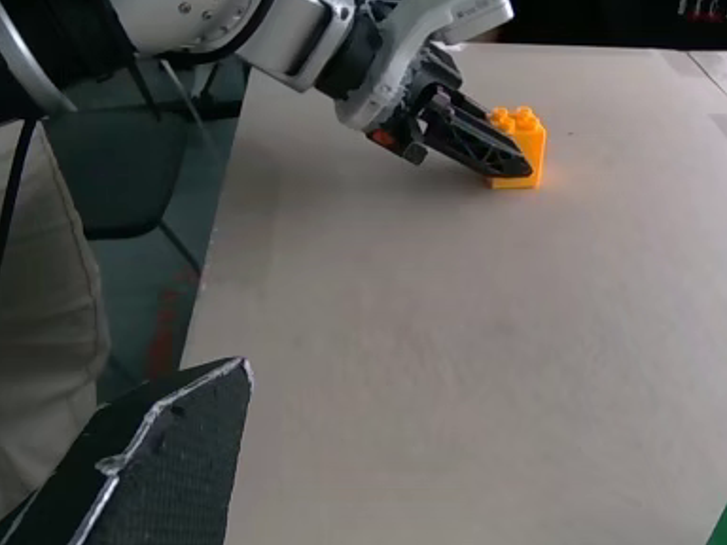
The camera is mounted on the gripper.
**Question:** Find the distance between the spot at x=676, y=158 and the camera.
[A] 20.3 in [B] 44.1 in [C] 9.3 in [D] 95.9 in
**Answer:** A

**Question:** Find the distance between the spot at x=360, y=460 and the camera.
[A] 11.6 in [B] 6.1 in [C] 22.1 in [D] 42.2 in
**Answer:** A

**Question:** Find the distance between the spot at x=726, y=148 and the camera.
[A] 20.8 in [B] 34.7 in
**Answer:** A

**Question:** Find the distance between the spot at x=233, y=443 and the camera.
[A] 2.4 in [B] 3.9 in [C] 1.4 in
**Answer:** B

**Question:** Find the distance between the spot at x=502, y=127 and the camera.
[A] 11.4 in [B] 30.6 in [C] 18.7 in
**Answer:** C

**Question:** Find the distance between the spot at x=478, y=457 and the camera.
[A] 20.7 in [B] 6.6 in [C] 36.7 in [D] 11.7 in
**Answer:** D

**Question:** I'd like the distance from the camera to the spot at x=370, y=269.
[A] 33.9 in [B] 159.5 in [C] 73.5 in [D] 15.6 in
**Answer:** D

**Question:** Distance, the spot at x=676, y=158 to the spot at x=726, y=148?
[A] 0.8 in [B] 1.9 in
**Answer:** B

